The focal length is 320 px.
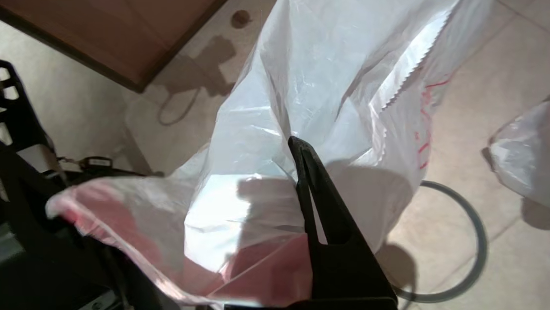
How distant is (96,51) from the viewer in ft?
2.607

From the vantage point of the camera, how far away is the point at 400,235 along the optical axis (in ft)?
2.314

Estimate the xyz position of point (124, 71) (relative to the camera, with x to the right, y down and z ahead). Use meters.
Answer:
(-0.430, -0.240, 0.889)

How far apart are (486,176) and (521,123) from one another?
120mm

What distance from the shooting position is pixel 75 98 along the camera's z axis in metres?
1.046

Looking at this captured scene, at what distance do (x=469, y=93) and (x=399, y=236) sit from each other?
35.0cm

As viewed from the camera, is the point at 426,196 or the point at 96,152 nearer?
the point at 426,196

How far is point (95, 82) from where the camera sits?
103.3 cm

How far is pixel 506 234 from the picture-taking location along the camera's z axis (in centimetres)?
64.7

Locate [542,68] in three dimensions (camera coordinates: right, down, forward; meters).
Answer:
(0.558, -0.180, 0.676)

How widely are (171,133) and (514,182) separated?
2.741ft

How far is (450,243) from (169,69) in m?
0.876

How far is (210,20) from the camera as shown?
953 mm

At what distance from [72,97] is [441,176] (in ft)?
3.727

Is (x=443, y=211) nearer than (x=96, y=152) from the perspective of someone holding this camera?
Yes

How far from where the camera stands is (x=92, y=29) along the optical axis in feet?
2.449

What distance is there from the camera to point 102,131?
0.988m

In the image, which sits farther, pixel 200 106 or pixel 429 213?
pixel 200 106

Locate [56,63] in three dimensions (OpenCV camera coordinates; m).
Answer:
(-0.786, -0.328, 1.103)

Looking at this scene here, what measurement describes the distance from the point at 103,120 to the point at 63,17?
0.376m

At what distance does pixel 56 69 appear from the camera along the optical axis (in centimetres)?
109.6
